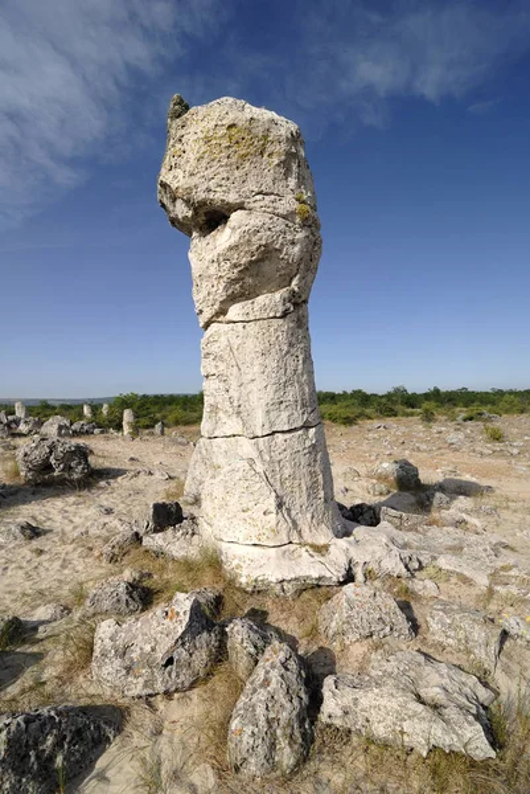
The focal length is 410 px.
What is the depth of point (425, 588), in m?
4.297
